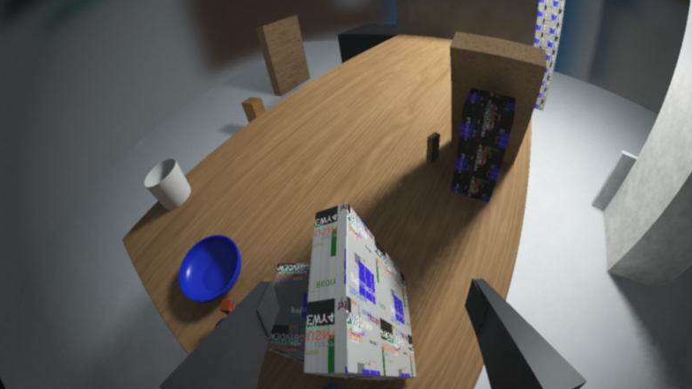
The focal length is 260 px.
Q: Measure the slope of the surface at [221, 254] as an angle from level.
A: about 25 degrees
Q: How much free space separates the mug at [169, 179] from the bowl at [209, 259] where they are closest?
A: about 0.187 m
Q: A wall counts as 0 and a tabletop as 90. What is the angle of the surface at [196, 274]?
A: about 62 degrees
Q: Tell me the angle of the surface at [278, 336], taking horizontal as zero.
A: about 0 degrees
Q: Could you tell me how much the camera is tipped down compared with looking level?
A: about 45 degrees
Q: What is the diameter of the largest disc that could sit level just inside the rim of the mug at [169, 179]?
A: about 0.096 m
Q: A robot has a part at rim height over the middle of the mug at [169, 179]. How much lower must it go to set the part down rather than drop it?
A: about 0.082 m
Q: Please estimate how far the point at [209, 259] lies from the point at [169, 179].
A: about 0.223 m
